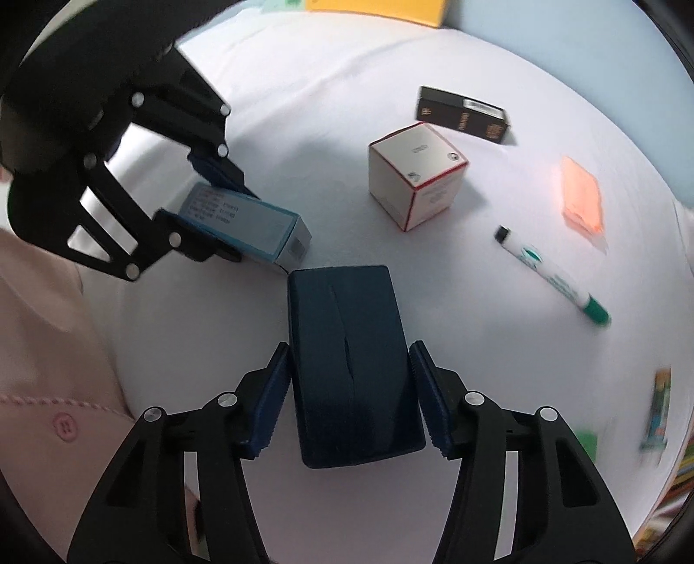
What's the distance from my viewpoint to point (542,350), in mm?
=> 132 millimetres
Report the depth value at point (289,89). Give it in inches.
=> 9 inches
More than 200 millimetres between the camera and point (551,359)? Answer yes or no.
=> no
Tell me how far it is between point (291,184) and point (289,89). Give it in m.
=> 0.15 metres
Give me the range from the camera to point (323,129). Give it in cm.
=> 20 centimetres
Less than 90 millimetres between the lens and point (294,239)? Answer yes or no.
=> no
